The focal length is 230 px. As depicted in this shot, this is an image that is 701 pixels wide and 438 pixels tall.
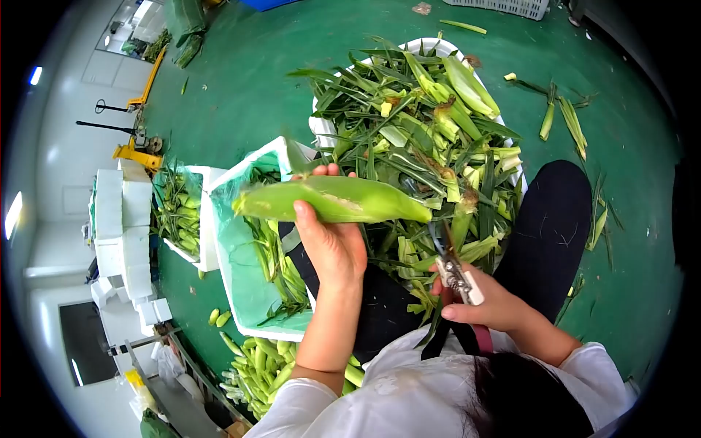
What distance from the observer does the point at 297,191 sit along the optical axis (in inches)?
9.44

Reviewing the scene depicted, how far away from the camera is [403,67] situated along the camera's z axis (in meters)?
0.468

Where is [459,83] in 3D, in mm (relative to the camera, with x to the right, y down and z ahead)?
(247, -291, 385)

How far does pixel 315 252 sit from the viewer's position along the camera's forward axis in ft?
0.823

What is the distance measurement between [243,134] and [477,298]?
1318 mm

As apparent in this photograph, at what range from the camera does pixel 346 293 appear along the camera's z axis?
27.5 cm

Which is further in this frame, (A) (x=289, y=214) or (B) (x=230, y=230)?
(B) (x=230, y=230)

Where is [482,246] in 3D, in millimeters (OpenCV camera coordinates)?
(268, 62, 385)

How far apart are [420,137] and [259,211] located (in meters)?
0.357

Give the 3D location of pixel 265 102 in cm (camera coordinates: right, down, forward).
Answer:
(-44.2, -61.2, 104.6)

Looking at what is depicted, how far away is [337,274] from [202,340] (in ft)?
7.074

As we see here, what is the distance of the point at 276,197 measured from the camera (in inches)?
9.25

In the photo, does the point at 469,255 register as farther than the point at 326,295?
Yes

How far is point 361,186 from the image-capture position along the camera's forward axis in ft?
0.838

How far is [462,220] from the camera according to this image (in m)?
0.384

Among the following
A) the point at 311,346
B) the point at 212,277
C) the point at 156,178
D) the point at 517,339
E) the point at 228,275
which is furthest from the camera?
the point at 212,277

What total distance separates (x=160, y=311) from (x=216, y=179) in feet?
8.027

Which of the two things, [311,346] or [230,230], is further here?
[230,230]

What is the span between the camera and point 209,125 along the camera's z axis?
133.1 cm

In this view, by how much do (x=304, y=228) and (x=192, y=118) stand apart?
1.984m

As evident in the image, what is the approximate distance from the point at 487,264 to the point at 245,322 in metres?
0.827

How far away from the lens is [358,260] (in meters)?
0.280

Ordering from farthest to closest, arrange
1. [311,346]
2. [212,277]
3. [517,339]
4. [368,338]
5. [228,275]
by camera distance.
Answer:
[212,277] > [228,275] > [368,338] > [311,346] > [517,339]
